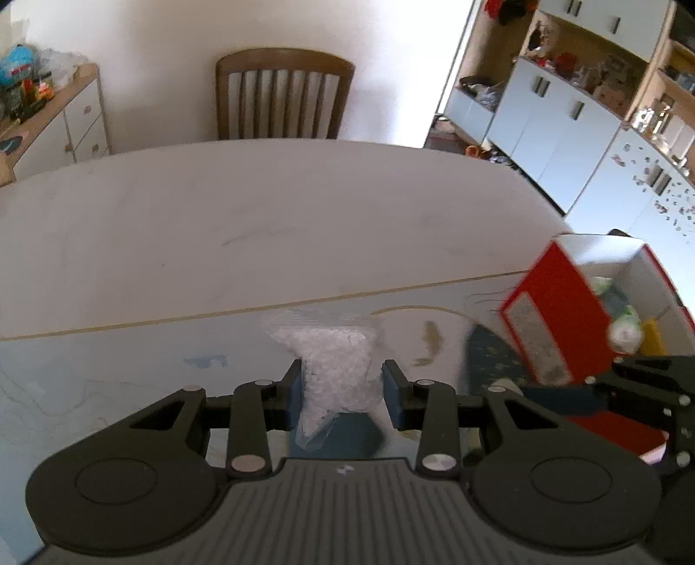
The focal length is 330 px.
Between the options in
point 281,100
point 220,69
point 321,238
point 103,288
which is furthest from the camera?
point 281,100

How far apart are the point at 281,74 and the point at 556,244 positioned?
3.324ft

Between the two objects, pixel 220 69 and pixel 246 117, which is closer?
pixel 220 69

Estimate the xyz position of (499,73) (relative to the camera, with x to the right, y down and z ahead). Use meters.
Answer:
(1.370, -1.921, 2.173)

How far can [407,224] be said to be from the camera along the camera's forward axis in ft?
1.244

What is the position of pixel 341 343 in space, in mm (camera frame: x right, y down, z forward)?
(-2, 26, 156)

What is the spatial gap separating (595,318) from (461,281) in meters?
0.155

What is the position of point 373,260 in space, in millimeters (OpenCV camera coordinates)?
(29, -30, 330)

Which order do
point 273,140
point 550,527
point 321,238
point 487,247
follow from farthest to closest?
1. point 273,140
2. point 487,247
3. point 321,238
4. point 550,527

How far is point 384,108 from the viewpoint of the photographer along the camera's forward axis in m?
1.118

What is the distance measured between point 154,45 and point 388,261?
3.271ft

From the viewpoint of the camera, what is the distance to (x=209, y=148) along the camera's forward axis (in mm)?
407

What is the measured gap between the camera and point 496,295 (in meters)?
0.336

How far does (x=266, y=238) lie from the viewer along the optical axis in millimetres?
320

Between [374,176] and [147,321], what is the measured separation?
0.338 m

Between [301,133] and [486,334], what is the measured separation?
101.8 cm

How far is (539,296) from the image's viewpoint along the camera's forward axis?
0.886 feet

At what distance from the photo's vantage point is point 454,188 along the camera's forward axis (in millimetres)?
460

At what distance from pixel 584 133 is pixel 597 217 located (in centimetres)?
54.5

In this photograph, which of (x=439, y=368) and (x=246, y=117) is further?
(x=246, y=117)

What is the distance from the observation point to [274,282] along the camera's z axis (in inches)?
11.35

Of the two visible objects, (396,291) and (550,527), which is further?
(396,291)

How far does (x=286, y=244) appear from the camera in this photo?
1.050 ft
